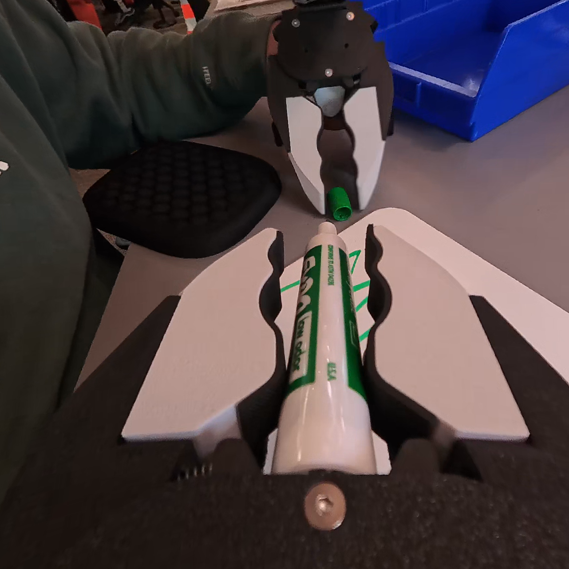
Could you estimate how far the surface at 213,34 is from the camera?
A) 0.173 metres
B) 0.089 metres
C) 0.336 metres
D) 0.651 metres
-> C)
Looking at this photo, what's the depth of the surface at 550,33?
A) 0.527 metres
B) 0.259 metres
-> B)
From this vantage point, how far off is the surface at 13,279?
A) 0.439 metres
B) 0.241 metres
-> B)
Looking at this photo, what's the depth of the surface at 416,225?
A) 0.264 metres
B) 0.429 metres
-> A)
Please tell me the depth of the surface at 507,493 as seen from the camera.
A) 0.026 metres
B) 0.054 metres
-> B)
